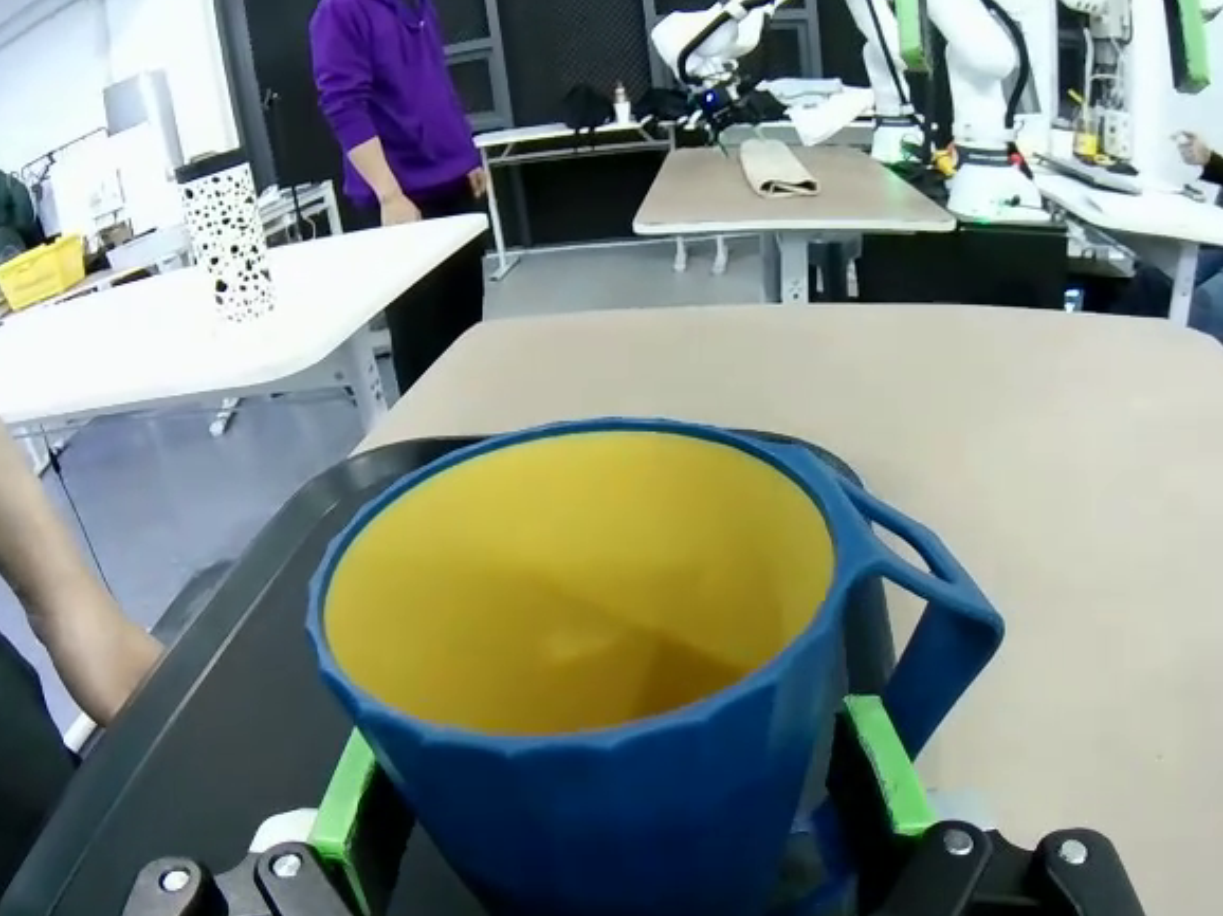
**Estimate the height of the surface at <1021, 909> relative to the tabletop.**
about 0.087 meters

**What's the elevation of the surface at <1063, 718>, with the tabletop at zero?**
about 0.000 meters

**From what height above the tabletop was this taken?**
about 0.182 meters

